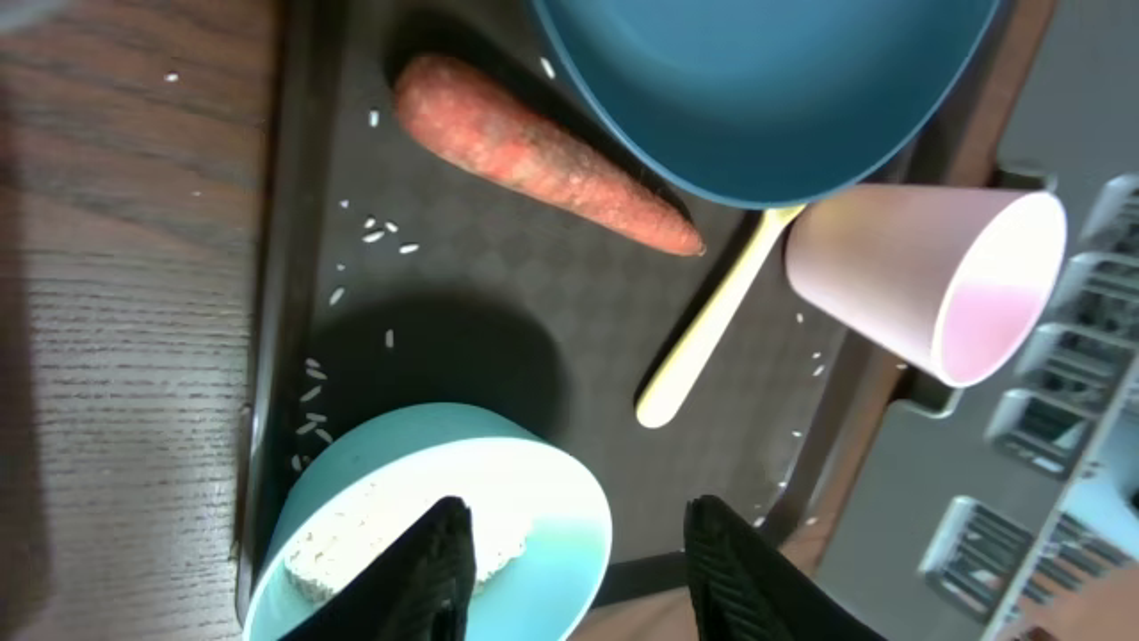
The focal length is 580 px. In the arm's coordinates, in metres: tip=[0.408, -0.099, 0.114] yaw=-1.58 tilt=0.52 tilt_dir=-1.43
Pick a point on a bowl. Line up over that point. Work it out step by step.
Bowl: pixel (445, 442)
Where the gripper would land: (395, 304)
Offset right in the image ≈ 0.001 m
Offset up in the image ≈ -0.029 m
Image right, in the arm's axes = (cos(yaw), sin(yaw)) = (cos(-1.58), sin(-1.58)) = (-0.009, -1.000)
Image up, in the arm's axes = (-sin(yaw), cos(yaw)) = (1.000, -0.009)
Move = offset right · image right + offset up · image up = 0.001 · (-0.009, -1.000) + (-0.029) · (1.000, -0.009) = (-0.029, -0.001) m
New position = tip + move = (0.408, -0.099) + (-0.029, -0.001) = (0.379, -0.100) m
Distance to move = √((-0.029)² + (-0.001)²) = 0.029 m
Lined up before moving (within 0.02 m)? 0.029 ≥ 0.02, so no
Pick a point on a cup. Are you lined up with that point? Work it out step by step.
Cup: pixel (928, 264)
Where the gripper would land: (395, 304)
Offset right in the image ≈ 0.171 m
Offset up in the image ≈ 0.011 m
Image right, in the arm's axes = (cos(yaw), sin(yaw)) = (cos(-1.58), sin(-1.58)) = (-0.009, -1.000)
Image up, in the arm's axes = (-sin(yaw), cos(yaw)) = (1.000, -0.009)
Move = offset right · image right + offset up · image up = 0.171 · (-0.009, -1.000) + 0.011 · (1.000, -0.009) = (0.009, -0.171) m
New position = tip + move = (0.408, -0.099) + (0.009, -0.171) = (0.417, -0.270) m
Distance to move = √(0.009² + (-0.171)²) = 0.171 m
Lined up (within 0.02 m)? 0.171 ≥ 0.02, so no
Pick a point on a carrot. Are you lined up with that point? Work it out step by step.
Carrot: pixel (460, 114)
Where the gripper would land: (395, 304)
Offset right in the image ≈ 0.018 m
Offset up in the image ≈ 0.060 m
Image right, in the arm's axes = (cos(yaw), sin(yaw)) = (cos(-1.58), sin(-1.58)) = (-0.009, -1.000)
Image up, in the arm's axes = (-sin(yaw), cos(yaw)) = (1.000, -0.009)
Move = offset right · image right + offset up · image up = 0.018 · (-0.009, -1.000) + 0.060 · (1.000, -0.009) = (0.060, -0.019) m
New position = tip + move = (0.408, -0.099) + (0.060, -0.019) = (0.468, -0.118) m
Distance to move = √(0.060² + (-0.019)²) = 0.063 m
Lined up (within 0.02 m)? 0.063 ≥ 0.02, so no
